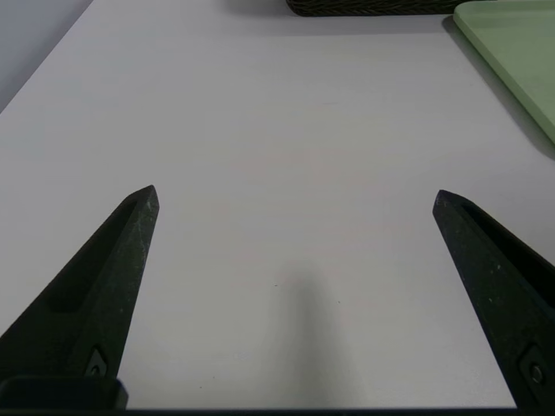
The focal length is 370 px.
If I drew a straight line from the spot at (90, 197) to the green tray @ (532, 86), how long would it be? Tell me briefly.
The Euclidean distance from the spot at (90, 197) to the green tray @ (532, 86) measures 358 mm.
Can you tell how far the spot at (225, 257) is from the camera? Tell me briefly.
Along the camera's viewing axis, the spot at (225, 257) is 206 mm out.
